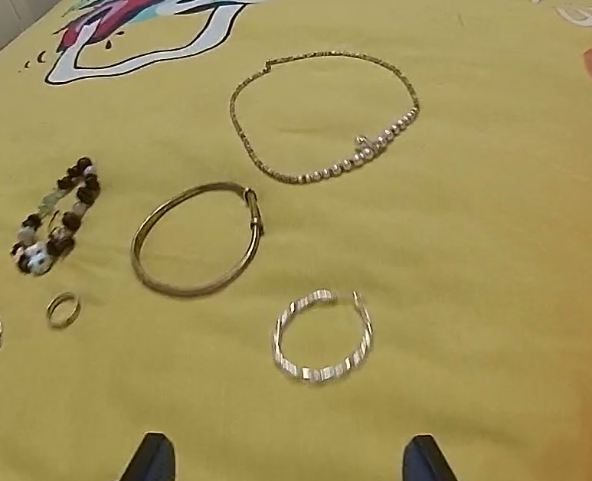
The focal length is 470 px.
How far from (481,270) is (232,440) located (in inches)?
4.45

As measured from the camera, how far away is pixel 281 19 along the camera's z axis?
387 mm

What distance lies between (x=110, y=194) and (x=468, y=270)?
20.0 cm

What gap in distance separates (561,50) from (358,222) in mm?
232

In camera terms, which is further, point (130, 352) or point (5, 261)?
point (5, 261)

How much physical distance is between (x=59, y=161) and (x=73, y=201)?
6.3 centimetres

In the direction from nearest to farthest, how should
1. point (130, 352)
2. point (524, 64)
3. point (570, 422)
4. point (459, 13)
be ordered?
point (570, 422), point (130, 352), point (524, 64), point (459, 13)

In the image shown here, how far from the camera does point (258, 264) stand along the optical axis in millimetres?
203

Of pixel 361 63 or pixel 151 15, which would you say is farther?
pixel 151 15

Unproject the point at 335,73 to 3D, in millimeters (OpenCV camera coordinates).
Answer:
(26, -112, 299)

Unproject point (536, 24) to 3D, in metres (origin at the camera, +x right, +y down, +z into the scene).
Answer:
(0.195, -0.187, 0.326)

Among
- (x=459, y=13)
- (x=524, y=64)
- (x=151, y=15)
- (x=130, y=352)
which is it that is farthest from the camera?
(x=151, y=15)

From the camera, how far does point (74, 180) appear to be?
0.920ft

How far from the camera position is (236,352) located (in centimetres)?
17.5

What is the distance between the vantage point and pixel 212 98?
31.1 centimetres

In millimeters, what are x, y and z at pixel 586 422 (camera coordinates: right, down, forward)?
(97, 56, 127)

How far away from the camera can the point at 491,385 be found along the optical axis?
14.3 cm

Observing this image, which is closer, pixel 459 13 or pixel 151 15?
pixel 459 13

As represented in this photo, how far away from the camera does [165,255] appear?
0.724 feet

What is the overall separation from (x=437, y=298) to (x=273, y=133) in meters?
0.140

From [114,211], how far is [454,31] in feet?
0.896

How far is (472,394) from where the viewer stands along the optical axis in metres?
0.142

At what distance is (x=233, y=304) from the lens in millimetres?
191
